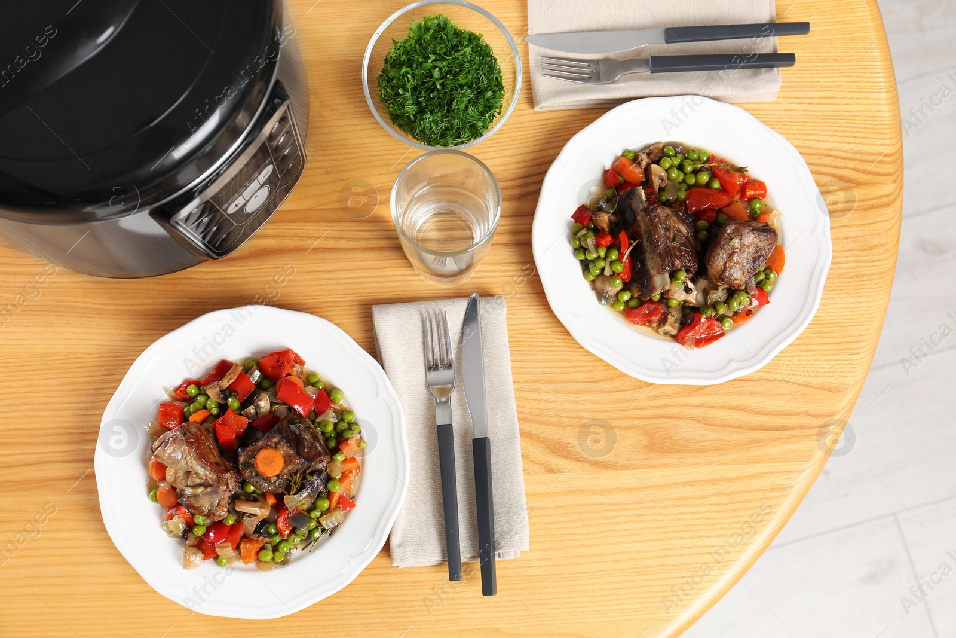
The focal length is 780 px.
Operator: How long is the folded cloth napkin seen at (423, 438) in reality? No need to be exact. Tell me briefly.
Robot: My estimate is 19 cm.
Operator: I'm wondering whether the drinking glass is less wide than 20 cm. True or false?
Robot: True
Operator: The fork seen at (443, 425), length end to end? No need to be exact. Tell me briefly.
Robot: About 20 cm.
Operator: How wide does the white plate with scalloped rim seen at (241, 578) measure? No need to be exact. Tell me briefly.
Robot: Looks like 22 cm.
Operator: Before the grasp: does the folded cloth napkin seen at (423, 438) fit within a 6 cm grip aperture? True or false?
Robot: False
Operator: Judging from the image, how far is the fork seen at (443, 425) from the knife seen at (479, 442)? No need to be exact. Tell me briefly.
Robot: Just about 3 cm.
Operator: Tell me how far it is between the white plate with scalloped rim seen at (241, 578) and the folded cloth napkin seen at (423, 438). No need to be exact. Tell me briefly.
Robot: It comes to 16 cm.
